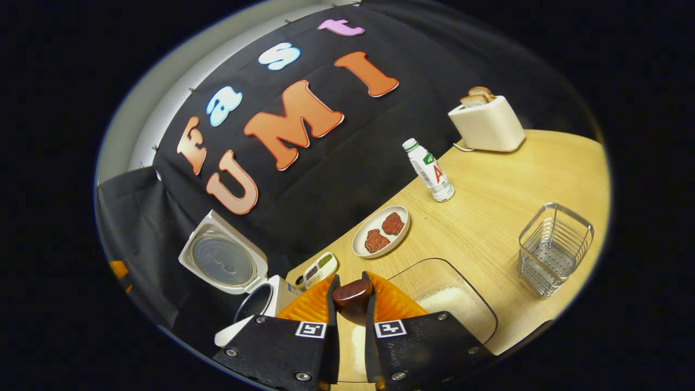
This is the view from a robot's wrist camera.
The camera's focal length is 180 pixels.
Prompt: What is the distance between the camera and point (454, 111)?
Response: Roughly 39.5 centimetres

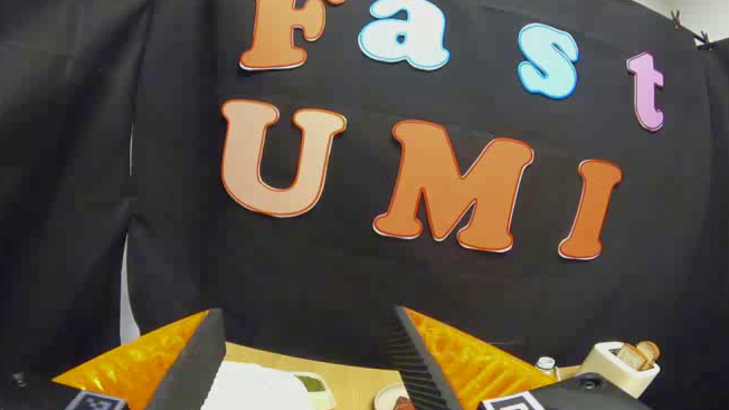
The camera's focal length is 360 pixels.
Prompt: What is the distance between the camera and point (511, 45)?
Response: Roughly 73.4 centimetres

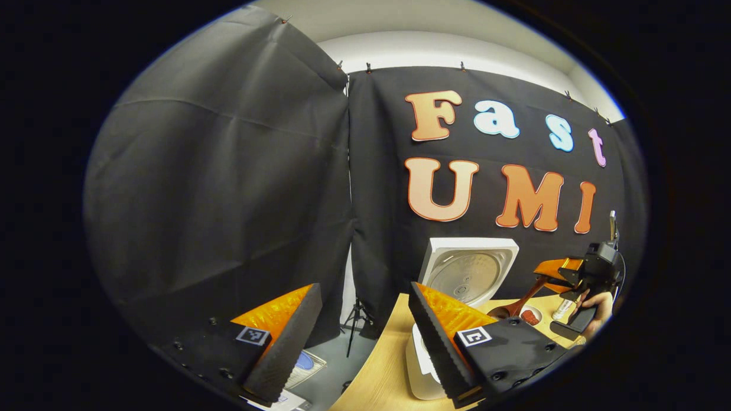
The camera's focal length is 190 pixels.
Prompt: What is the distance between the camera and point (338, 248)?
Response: Roughly 84.6 centimetres

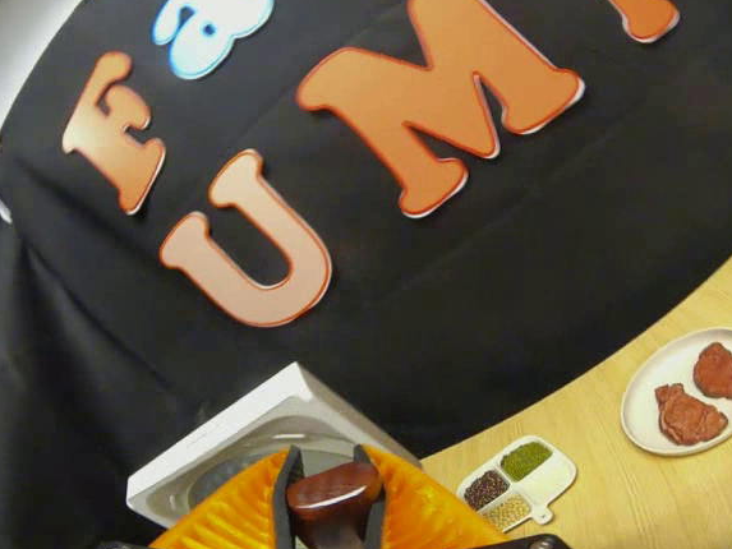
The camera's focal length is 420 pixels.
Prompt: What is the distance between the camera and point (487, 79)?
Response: Roughly 52.6 centimetres

